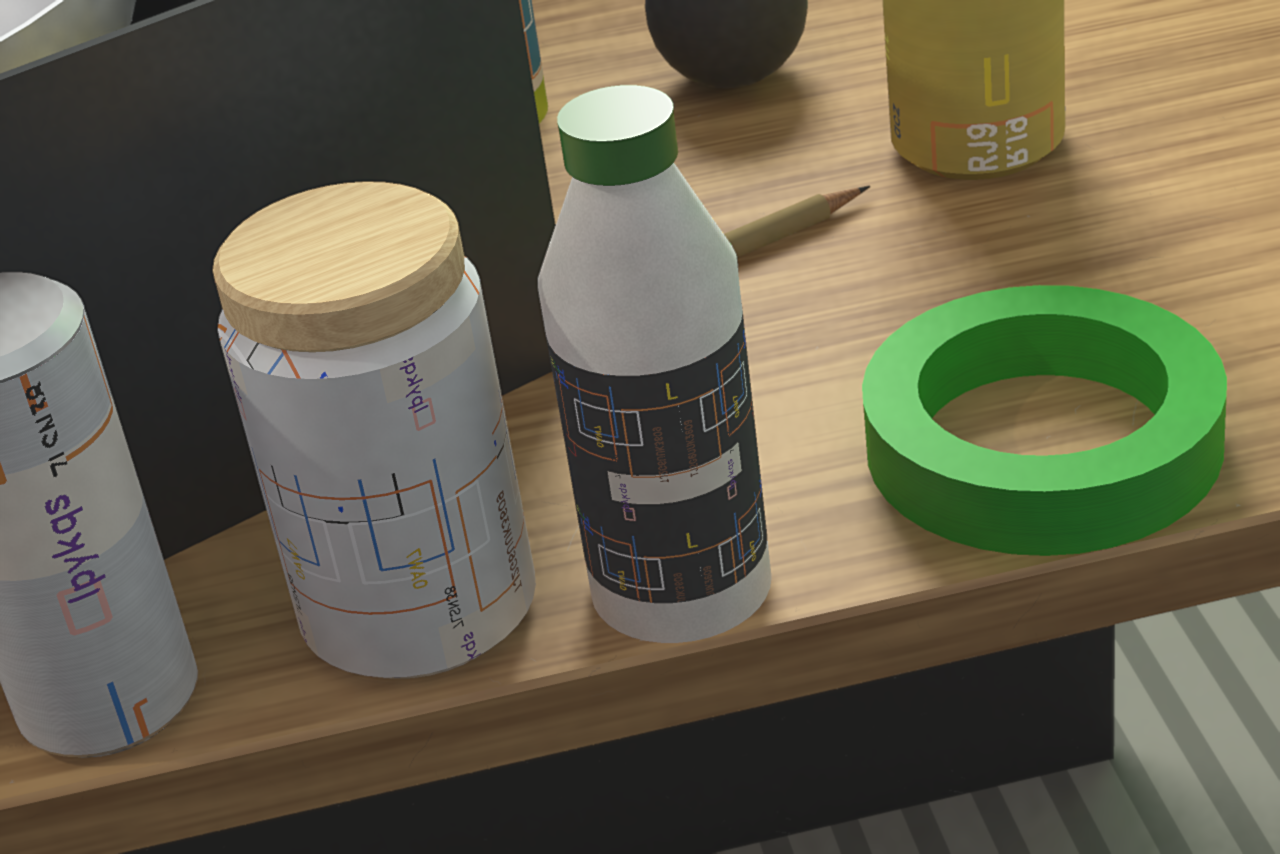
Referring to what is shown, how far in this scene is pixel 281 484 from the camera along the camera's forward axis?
1.960 feet

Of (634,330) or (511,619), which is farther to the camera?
(511,619)

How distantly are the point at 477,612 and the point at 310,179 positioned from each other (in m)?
0.145

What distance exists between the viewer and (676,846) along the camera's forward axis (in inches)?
66.54

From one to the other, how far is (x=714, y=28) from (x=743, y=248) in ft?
0.389

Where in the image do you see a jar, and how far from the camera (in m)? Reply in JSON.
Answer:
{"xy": [376, 427], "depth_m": 0.577}

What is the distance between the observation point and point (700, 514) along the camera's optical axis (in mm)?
609

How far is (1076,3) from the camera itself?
3.079 ft

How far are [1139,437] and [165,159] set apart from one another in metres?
0.295

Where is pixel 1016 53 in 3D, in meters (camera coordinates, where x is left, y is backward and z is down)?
(-0.136, -0.793, -0.135)

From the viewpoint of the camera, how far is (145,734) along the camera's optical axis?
2.034ft

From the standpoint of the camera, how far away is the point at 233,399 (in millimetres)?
684

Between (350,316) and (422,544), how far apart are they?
0.074 meters

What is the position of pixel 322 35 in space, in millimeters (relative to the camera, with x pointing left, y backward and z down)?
(94, -648, -115)

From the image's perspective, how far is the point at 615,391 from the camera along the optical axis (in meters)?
0.584

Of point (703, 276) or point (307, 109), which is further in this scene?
point (307, 109)

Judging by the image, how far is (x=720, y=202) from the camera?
0.837m
